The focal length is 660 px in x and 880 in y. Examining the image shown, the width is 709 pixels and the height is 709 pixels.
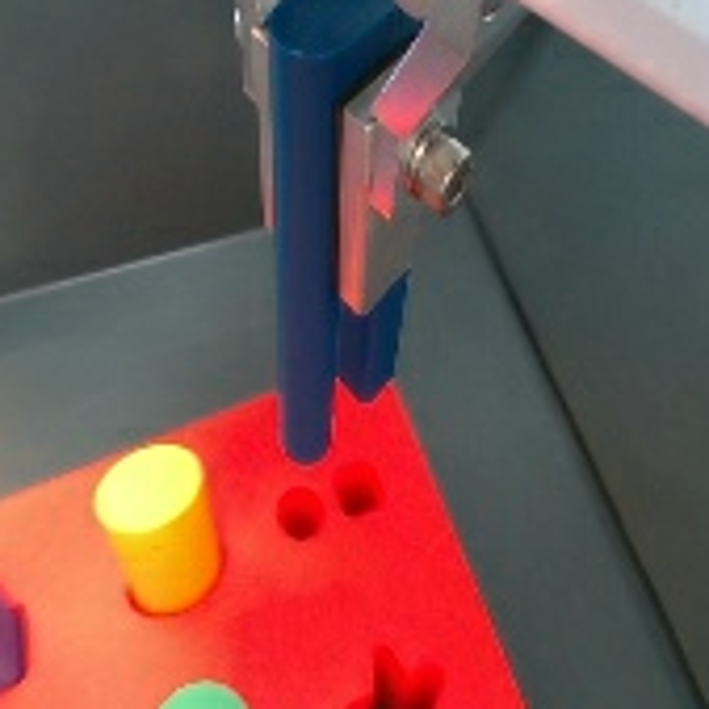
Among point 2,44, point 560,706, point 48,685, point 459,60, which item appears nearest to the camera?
point 459,60

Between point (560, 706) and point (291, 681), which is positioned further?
point (560, 706)

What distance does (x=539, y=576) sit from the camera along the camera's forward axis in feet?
1.023

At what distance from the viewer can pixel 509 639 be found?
11.68 inches

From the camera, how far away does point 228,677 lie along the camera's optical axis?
233 mm

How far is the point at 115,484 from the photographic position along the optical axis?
0.693 ft

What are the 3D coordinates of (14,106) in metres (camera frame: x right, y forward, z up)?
(-0.178, 0.330, 0.098)

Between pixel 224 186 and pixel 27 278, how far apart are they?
12.5 cm

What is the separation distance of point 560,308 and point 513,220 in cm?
5.6

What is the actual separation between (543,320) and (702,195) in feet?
0.292

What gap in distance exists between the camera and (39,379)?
349 mm

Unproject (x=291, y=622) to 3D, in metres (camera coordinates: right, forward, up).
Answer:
(-0.024, 0.244, -0.076)

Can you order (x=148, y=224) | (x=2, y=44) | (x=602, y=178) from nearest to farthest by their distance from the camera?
(x=2, y=44), (x=602, y=178), (x=148, y=224)

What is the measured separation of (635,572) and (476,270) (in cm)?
15.6

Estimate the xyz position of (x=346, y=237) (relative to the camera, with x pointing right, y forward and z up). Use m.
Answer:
(-0.002, 0.137, 0.018)

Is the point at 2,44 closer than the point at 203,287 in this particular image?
Yes

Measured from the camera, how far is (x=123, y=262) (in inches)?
15.39

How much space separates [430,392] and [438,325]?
3.7 centimetres

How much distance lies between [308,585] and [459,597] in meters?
0.058

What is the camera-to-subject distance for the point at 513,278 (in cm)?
39.0

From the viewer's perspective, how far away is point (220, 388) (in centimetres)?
35.2

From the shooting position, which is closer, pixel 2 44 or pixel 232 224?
pixel 2 44

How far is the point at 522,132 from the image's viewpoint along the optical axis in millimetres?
405
